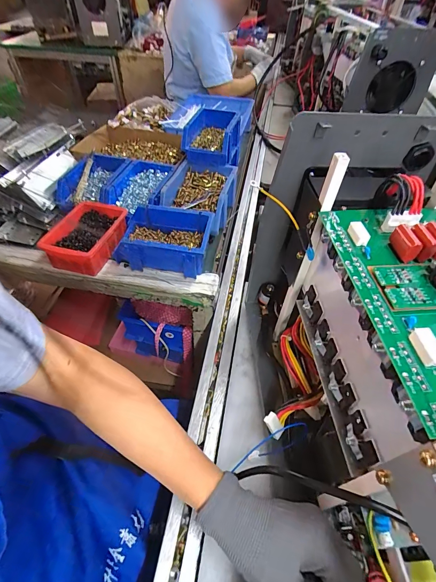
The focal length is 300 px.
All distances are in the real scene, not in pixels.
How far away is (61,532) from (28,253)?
1.425 feet

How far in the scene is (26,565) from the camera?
316 mm

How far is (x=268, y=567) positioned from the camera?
0.806 ft

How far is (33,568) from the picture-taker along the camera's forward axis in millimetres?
321

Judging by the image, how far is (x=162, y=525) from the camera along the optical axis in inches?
16.70

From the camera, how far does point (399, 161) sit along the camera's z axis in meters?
0.338

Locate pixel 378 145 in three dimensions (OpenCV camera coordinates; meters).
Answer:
(0.172, -0.157, 0.326)

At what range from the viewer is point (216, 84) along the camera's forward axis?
1101 millimetres

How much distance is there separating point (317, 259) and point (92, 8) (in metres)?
2.024

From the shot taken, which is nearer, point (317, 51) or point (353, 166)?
point (353, 166)

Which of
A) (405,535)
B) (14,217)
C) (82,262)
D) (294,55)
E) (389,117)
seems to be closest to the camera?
(405,535)

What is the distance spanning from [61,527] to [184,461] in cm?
20.9

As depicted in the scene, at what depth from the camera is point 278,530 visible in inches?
10.36

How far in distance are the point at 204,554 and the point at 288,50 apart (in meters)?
1.608

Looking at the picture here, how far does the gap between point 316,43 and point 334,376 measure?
1.157 m

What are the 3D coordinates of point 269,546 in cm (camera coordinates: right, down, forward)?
(4.3, 21.6, 25.6)

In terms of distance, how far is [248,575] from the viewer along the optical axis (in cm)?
24.6

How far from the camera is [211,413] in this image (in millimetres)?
408

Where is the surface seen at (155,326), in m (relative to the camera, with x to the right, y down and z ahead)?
(-0.140, 0.078, 0.676)

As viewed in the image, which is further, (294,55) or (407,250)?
(294,55)

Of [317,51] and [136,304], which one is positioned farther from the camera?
[317,51]

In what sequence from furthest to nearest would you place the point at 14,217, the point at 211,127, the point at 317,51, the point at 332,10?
the point at 317,51, the point at 332,10, the point at 211,127, the point at 14,217

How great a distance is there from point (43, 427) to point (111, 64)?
6.711 ft
